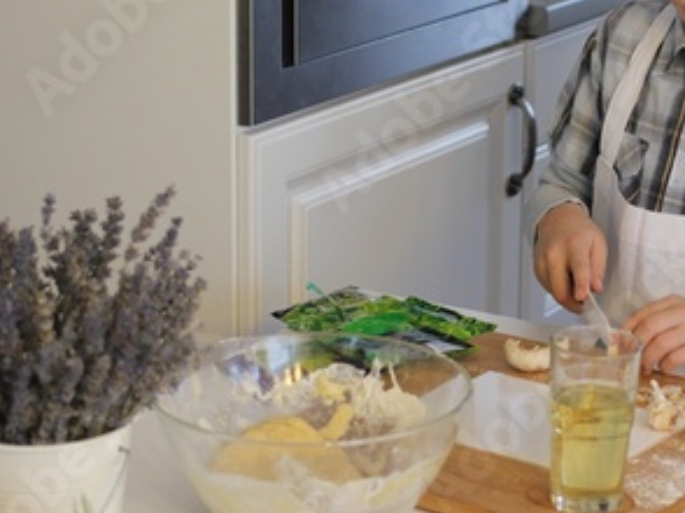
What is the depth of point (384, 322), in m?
1.507
